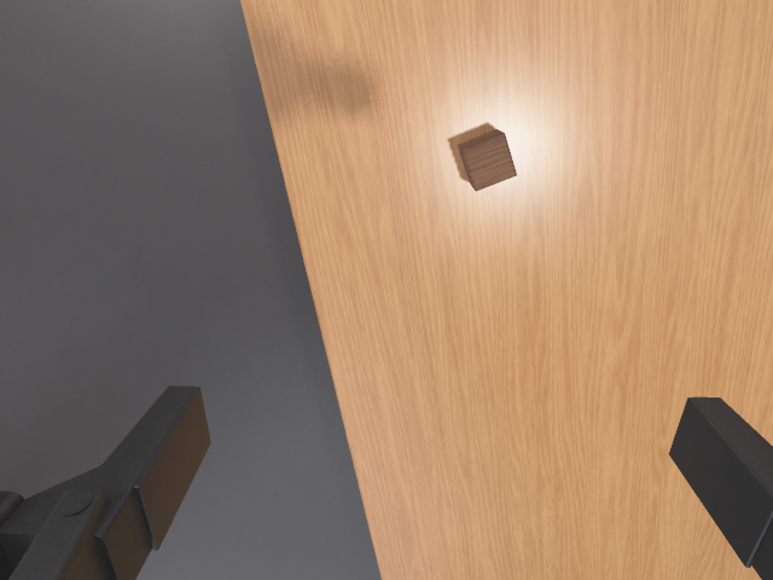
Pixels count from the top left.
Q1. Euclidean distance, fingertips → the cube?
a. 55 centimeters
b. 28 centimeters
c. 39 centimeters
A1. b

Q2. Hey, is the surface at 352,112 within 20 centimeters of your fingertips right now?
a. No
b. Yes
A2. a

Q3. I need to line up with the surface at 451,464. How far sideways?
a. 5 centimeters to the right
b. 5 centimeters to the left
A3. a

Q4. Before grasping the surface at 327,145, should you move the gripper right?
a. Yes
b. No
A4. b

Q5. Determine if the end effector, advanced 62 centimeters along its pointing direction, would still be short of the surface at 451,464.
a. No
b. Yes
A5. a

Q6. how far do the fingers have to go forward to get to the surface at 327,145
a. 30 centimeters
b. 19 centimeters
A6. a

